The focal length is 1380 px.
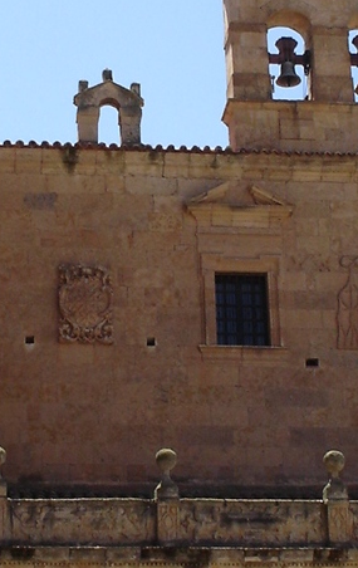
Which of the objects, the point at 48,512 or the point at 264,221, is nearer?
the point at 48,512

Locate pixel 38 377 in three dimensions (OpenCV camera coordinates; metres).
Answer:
(-2.08, 1.39, 20.52)

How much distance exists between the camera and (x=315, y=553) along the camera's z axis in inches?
648

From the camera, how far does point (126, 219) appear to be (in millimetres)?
21554

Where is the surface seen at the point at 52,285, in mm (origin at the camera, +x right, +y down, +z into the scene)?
(-1920, 30, 21013)

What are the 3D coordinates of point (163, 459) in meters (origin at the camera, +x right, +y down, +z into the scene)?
(-0.19, 2.16, 16.98)

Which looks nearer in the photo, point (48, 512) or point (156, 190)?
point (48, 512)

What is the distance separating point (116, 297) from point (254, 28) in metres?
5.37

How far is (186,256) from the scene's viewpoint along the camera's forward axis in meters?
21.5

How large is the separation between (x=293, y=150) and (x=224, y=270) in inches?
94.6

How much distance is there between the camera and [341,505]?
16.9 m

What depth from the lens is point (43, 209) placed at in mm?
21447

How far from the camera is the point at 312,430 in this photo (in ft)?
68.2

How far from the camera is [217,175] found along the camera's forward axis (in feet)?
71.8

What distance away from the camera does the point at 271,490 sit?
20.2 m

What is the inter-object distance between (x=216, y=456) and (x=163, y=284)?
279cm

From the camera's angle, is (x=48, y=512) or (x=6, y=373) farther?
(x=6, y=373)

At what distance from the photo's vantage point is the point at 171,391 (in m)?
20.7

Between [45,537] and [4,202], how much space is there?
22.0 feet

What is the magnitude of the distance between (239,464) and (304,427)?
46.1 inches

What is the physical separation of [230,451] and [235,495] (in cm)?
86
